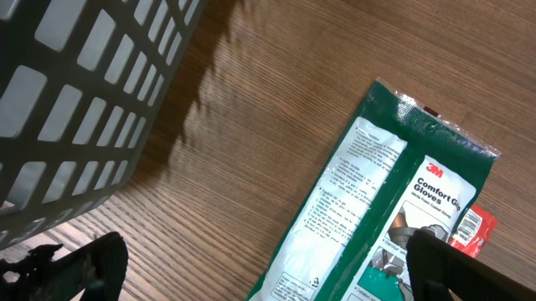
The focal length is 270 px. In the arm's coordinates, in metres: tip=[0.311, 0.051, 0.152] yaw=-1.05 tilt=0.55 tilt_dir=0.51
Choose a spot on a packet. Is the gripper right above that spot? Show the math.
Packet: pixel (399, 184)
Where the gripper would land: (266, 202)
Gap right in the image ~ 0.120 m
Gap up in the image ~ 0.019 m
Image right, in the arm's axes = (cos(yaw), sin(yaw)) = (cos(-1.05), sin(-1.05)) = (0.498, -0.867)
Image up, in the arm's axes = (-sin(yaw), cos(yaw)) = (0.867, 0.498)
Move = gap right * image right + gap up * image up = 0.120 * (0.498, -0.867) + 0.019 * (0.867, 0.498) = (0.076, -0.095) m
Target = tip + move = (0.311, 0.051) + (0.076, -0.095) = (0.387, -0.044) m
Distance to move = sqrt(0.076**2 + (-0.095)**2) = 0.122 m
Lined up (within 0.02 m)? 0.122 >= 0.02, so no
